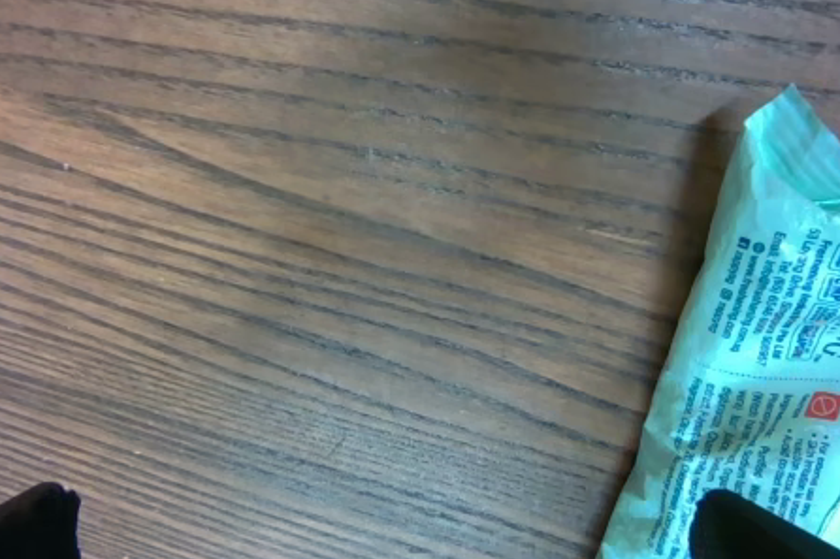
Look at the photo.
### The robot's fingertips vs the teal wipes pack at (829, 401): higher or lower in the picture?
In the picture, the robot's fingertips appear lower than the teal wipes pack at (829, 401).

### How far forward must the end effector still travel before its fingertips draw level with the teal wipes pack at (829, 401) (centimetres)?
Approx. 1.3 centimetres.

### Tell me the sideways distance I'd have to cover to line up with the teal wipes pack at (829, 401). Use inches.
Roughly 2.8 inches right for the teal wipes pack at (829, 401).

